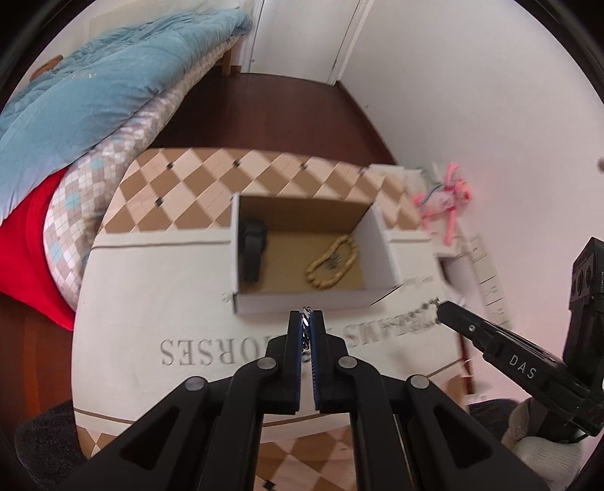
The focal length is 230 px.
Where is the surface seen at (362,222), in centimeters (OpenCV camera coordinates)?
(8.5, -5.0, 32.5)

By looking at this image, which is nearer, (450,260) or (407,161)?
(450,260)

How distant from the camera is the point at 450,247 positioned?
0.804 m

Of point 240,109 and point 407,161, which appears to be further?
point 240,109

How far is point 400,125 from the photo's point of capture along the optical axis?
1133mm

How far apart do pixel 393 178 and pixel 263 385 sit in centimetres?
50.8

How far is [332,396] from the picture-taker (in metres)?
0.062

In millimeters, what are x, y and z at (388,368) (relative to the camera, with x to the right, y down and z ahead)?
(113, 148, 270)

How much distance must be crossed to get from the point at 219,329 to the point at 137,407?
147mm

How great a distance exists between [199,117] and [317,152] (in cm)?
78.0

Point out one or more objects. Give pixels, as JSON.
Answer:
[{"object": "pale knit glove", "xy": [543, 458]}]

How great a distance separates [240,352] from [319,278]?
14.0cm

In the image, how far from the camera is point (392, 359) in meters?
0.277

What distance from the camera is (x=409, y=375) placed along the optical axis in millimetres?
270

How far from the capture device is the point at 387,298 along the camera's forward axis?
1.051ft

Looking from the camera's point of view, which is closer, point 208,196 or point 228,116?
point 208,196

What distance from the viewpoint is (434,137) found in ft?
2.930

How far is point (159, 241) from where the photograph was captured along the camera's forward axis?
273 mm
